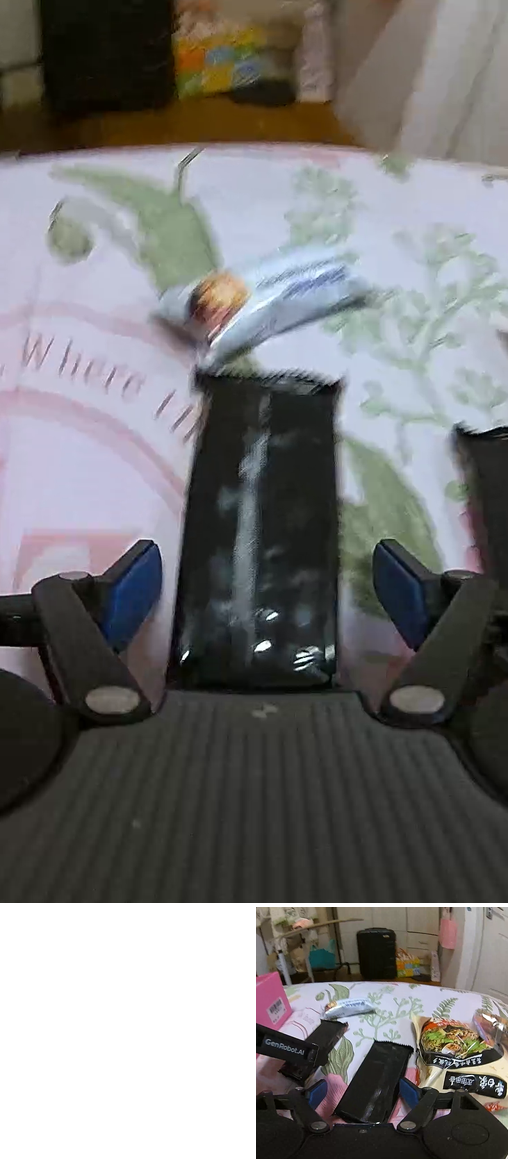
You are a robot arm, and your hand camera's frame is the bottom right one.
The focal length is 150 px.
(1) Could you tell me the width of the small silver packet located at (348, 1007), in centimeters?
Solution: around 3.4cm
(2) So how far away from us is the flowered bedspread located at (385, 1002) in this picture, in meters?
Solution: around 0.304m
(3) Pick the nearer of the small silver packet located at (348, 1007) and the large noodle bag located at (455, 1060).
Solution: the large noodle bag
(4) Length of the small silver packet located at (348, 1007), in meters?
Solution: around 0.089m
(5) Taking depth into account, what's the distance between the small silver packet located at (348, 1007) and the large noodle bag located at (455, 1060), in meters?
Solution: around 0.199m
